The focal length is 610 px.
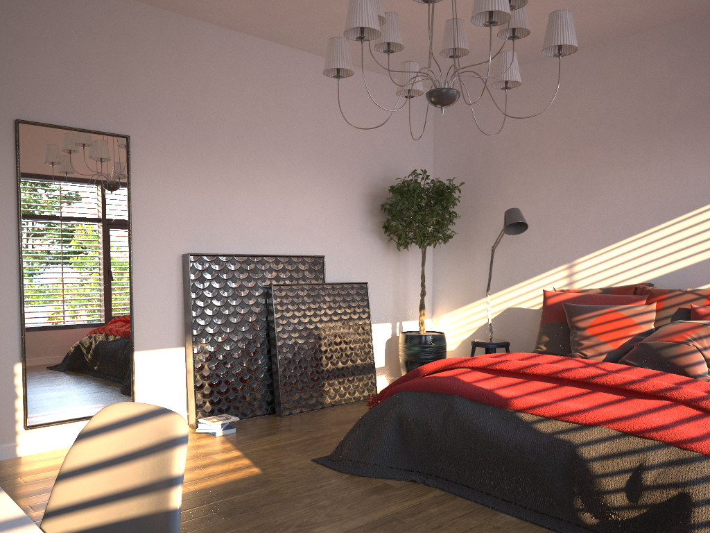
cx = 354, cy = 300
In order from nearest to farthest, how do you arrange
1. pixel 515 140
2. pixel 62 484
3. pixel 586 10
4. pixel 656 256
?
pixel 62 484 → pixel 586 10 → pixel 656 256 → pixel 515 140

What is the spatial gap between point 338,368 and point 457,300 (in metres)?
1.57

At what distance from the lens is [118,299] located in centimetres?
408

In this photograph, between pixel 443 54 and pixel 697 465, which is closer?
pixel 697 465

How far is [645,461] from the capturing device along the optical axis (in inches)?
97.1

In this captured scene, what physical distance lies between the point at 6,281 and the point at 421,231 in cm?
313

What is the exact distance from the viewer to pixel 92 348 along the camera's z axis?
3.97 meters

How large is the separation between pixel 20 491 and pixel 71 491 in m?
2.31

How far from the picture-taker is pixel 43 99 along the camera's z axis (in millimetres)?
3732

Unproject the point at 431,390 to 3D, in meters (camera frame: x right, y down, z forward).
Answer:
(0.42, 0.50, 3.39)

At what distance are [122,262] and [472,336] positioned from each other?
3.29m

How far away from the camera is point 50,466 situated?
11.6 feet

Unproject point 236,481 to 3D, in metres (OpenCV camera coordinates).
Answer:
(-0.64, 0.97, 3.28)

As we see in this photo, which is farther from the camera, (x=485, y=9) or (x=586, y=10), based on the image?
(x=586, y=10)

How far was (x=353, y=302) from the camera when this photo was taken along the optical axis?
5.27 m

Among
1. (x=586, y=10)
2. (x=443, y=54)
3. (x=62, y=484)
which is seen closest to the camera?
(x=62, y=484)

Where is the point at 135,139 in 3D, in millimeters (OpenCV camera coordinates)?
(-1475, -1077, 4126)

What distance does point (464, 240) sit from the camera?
593 cm

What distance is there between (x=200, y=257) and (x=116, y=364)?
36.6 inches

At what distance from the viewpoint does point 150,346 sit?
168 inches

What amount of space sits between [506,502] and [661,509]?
2.37 ft

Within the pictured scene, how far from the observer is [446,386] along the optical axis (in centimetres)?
331

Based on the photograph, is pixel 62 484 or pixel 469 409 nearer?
pixel 62 484
